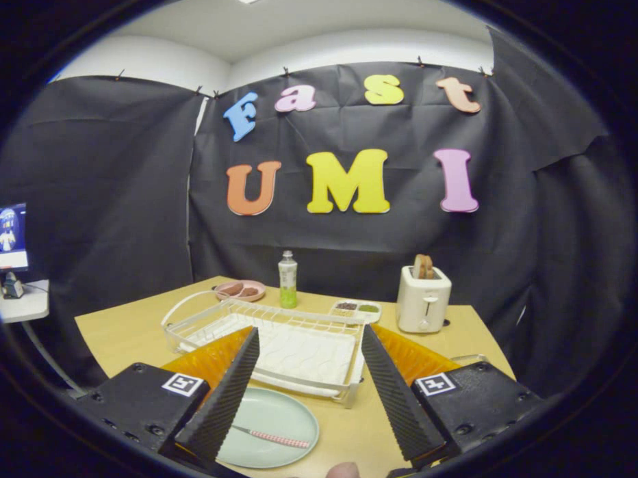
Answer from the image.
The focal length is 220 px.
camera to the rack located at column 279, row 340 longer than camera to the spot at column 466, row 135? no
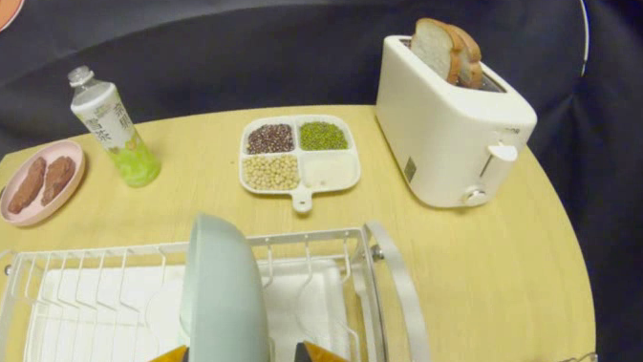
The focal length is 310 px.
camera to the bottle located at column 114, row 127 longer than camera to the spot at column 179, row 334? yes
